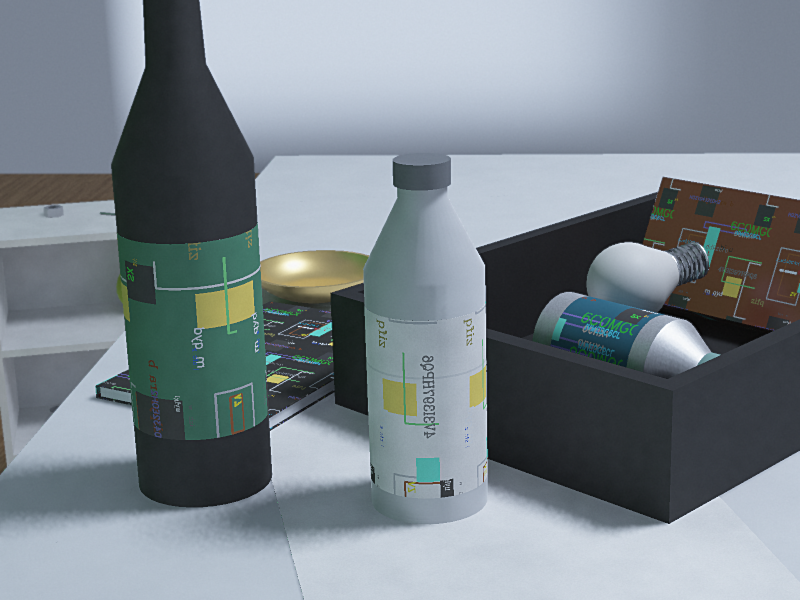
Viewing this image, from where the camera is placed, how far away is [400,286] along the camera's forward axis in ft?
2.494

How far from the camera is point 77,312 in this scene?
2.376 m

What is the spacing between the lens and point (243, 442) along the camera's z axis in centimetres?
82.5

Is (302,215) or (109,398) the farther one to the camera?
(302,215)

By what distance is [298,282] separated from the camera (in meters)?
1.213

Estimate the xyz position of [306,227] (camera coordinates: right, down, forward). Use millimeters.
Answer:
(-87, -67, 1397)

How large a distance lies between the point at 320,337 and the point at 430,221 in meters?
0.317

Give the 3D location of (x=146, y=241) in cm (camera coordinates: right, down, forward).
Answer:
(-13.2, -3.1, 78.3)

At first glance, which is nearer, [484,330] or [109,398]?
[484,330]

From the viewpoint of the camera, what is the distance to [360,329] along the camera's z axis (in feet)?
3.057

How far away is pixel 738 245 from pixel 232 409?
41.8 centimetres

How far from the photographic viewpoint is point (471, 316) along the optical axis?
773 millimetres

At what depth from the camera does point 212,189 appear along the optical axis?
0.777 metres

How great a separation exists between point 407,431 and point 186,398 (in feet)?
0.399

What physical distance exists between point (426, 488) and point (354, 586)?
0.079 metres

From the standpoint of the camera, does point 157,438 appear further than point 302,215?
No

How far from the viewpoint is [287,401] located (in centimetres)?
94.7
